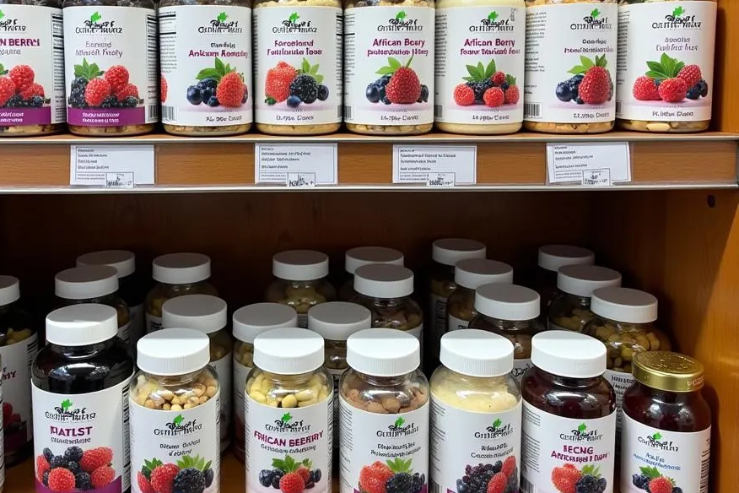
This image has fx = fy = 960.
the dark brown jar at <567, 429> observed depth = 26.0in
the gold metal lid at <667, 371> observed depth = 26.3in
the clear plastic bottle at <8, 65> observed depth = 26.0in
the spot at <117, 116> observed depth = 26.2in
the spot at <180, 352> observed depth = 25.8in
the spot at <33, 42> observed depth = 26.1in
